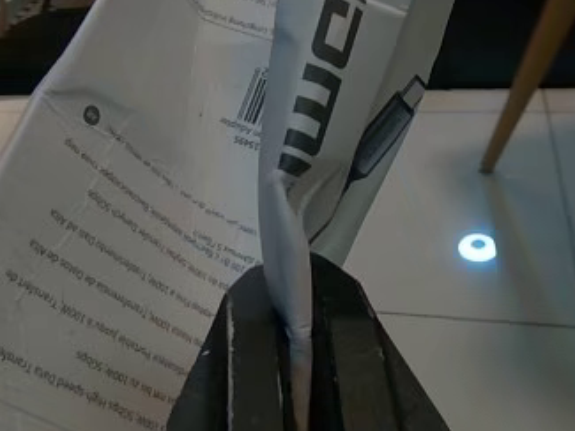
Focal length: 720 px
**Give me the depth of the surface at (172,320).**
About 117 millimetres from the camera.

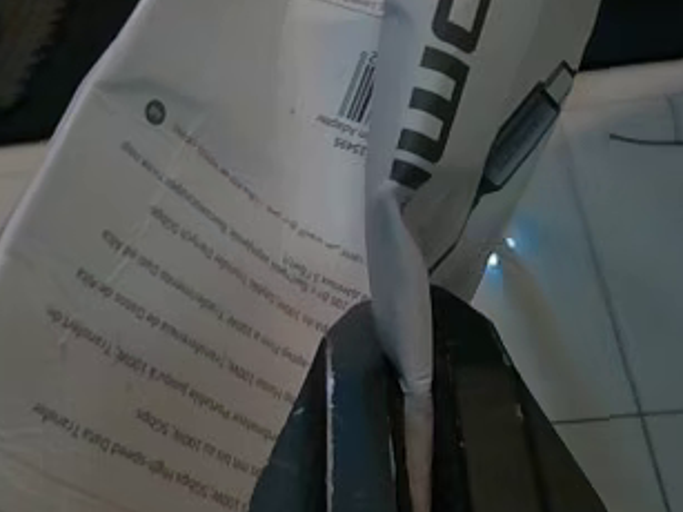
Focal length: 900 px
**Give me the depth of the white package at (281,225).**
About 124 millimetres from the camera.

